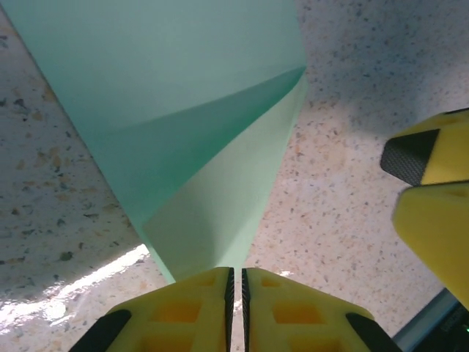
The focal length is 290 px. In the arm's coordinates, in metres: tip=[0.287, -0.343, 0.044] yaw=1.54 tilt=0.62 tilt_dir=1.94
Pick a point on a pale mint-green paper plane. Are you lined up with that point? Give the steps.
Pale mint-green paper plane: at (181, 93)
Going straight down, the gripper lands at: (196, 241)
Offset right in the picture: about -0.005 m
Offset up in the picture: about 0.060 m
Picture right, in the arm's axes = (cos(yaw), sin(yaw)) = (cos(1.54), sin(1.54)) = (0.031, 1.000)
Picture up, in the arm's axes = (-sin(yaw), cos(yaw)) = (-1.000, 0.031)
Move = offset right * picture right + offset up * picture up = -0.005 * (0.031, 1.000) + 0.060 * (-1.000, 0.031) = (-0.060, -0.003) m
Target = tip + move = (0.287, -0.343) + (-0.060, -0.003) = (0.227, -0.346) m
Length of the move = sqrt((-0.060)^2 + (-0.003)^2) = 0.060 m
Lined up (within 0.02 m)? 0.060 >= 0.02, so no
